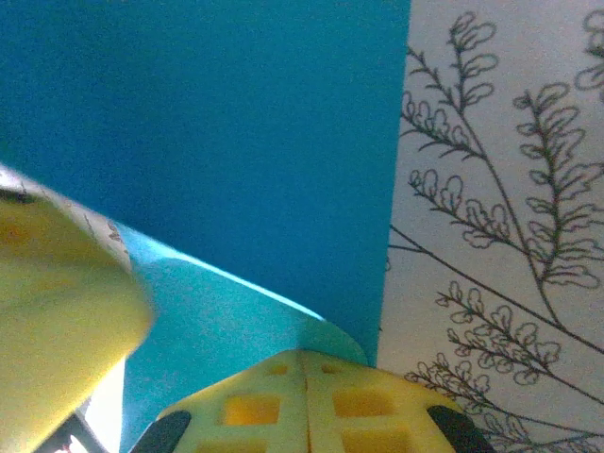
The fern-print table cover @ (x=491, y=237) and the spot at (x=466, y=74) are 0.9 in apart.
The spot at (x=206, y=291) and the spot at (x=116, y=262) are 1.4 in apart.
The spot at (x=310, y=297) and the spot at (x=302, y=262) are 0.3 in apart.
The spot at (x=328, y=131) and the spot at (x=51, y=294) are 2.1 in apart.
